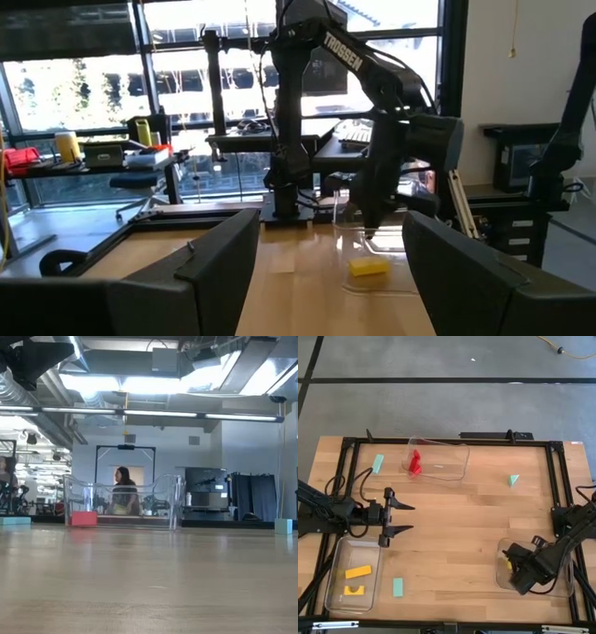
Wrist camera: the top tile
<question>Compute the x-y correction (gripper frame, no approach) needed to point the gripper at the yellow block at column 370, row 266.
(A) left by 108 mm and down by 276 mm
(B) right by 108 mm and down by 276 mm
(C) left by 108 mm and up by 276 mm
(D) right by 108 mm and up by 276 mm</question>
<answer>(B)</answer>
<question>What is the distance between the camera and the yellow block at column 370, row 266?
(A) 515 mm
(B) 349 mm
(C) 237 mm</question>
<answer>(A)</answer>
